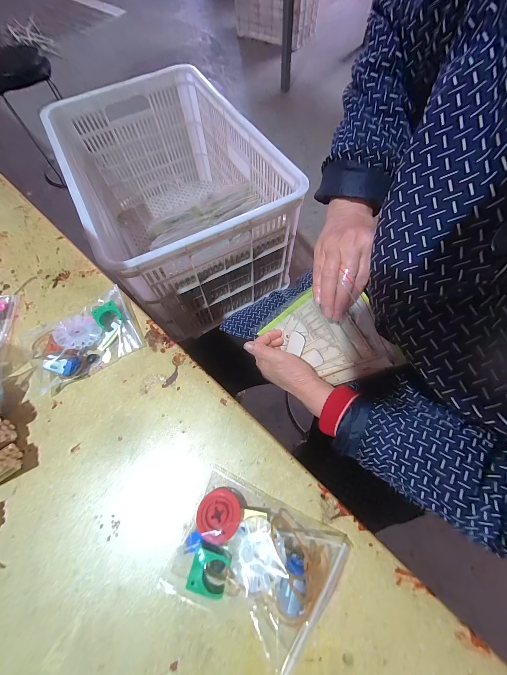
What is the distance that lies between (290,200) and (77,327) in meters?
0.413

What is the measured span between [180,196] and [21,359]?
2.838 feet

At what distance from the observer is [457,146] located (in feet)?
0.579

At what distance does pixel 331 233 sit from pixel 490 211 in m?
0.158

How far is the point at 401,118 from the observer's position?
0.286 metres

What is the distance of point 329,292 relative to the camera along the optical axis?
28.9 cm

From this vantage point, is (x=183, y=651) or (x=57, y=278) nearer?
(x=183, y=651)

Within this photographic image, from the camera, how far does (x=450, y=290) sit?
0.160m

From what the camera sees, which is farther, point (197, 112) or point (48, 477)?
point (197, 112)

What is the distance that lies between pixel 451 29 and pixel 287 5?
6.494ft

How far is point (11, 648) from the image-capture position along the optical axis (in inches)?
6.74

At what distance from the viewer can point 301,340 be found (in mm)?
393

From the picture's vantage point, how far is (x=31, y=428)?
0.746 ft

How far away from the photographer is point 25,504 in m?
0.204

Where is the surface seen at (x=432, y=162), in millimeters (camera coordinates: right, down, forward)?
(132, -129, 185)

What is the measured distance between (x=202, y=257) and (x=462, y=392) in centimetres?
44.5

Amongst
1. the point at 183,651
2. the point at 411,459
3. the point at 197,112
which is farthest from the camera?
the point at 197,112

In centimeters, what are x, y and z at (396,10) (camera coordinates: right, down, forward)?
(14.8, -34.1, 26.1)

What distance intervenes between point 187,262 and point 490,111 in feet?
1.389

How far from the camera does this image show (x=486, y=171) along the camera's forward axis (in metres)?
0.162

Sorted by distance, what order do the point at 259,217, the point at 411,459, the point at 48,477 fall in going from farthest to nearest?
the point at 259,217 → the point at 411,459 → the point at 48,477

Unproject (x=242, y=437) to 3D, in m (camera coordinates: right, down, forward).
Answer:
(-0.010, 0.088, 0.220)

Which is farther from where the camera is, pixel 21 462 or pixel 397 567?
pixel 21 462
